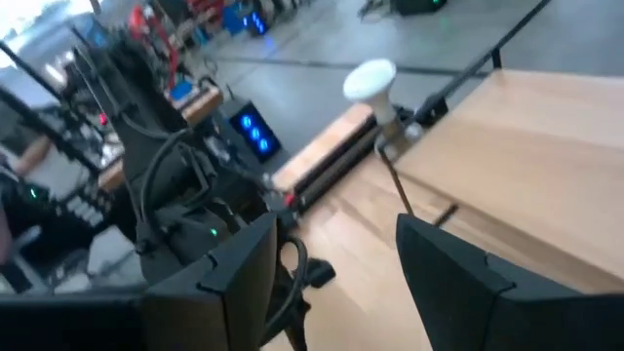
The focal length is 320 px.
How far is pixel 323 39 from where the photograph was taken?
154.35 inches

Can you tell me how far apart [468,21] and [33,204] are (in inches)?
124.76

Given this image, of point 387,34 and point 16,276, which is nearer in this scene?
point 16,276

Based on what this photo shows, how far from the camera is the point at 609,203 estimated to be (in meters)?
0.235

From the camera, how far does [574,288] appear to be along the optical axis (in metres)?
0.333

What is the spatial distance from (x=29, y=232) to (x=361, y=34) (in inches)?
128.79

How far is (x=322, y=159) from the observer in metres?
0.704

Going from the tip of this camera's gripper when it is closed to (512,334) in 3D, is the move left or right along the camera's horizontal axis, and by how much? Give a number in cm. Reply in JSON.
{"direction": "right", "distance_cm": 2.5}

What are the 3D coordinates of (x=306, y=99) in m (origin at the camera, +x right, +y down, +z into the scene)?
(-0.037, -0.689, 2.986)

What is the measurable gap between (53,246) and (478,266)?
2.409 m

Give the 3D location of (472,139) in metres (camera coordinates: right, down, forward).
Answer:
(0.177, -0.036, 0.345)

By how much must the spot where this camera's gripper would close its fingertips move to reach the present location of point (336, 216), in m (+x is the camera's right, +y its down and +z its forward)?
(0.037, 0.061, 0.471)

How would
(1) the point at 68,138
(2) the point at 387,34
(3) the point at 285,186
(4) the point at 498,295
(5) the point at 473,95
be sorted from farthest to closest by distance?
(2) the point at 387,34 > (1) the point at 68,138 > (3) the point at 285,186 > (5) the point at 473,95 > (4) the point at 498,295

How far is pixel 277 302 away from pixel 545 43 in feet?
7.804

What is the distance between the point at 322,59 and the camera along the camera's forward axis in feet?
11.440

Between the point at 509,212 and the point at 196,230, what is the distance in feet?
0.851

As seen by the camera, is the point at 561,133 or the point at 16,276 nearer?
the point at 561,133

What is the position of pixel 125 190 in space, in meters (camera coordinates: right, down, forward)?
(-1.037, 0.097, 1.769)

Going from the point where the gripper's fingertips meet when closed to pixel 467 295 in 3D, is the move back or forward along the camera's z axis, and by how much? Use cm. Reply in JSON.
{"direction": "back", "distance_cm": 4.2}

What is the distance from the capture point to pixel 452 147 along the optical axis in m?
0.351

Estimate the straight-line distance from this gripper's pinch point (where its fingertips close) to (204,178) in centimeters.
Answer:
22.9

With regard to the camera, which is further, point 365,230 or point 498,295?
point 365,230

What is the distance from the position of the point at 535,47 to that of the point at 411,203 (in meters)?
2.047

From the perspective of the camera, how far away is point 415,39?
2.761 metres

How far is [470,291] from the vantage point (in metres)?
0.066

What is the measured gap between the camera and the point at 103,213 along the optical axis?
5.642ft

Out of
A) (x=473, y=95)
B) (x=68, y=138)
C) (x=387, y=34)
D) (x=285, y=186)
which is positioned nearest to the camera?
(x=473, y=95)
